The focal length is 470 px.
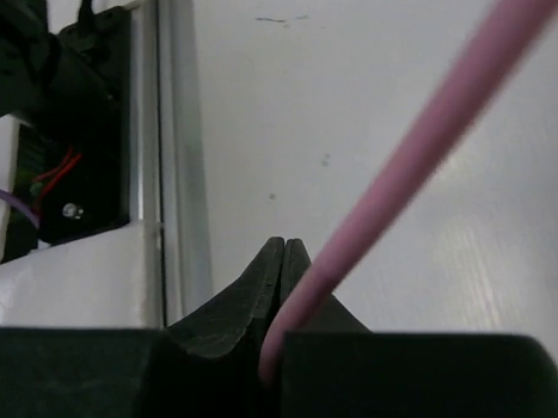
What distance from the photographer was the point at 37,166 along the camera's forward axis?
37.3 cm

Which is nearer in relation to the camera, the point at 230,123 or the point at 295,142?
the point at 295,142

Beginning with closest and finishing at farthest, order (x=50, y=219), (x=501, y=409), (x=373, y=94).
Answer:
(x=501, y=409) < (x=373, y=94) < (x=50, y=219)

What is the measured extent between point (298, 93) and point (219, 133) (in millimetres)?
62

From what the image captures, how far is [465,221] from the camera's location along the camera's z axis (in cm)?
24.9

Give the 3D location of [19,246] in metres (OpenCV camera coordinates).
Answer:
(-0.190, 0.027, 0.354)

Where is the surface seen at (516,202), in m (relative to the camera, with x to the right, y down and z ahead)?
(0.127, -0.003, 0.243)

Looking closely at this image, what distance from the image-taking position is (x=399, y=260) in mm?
256

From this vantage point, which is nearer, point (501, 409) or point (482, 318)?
point (501, 409)

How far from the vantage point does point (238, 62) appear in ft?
1.128

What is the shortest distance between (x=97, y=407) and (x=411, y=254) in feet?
0.782

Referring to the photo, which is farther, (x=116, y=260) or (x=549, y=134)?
(x=116, y=260)

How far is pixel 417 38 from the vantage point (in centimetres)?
29.7

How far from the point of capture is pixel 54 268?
331 millimetres

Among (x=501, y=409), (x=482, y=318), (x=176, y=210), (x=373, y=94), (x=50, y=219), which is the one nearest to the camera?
(x=501, y=409)

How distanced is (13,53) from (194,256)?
0.512 ft

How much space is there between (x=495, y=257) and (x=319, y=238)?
0.317 ft

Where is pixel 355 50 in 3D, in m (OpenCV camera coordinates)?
(0.052, -0.107, 0.311)

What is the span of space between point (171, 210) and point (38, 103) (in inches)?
4.31

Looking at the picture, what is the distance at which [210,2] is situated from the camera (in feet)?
1.233

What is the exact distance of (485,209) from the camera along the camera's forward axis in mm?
248

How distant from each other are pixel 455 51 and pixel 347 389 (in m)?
0.292

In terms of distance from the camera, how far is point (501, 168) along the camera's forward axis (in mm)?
252
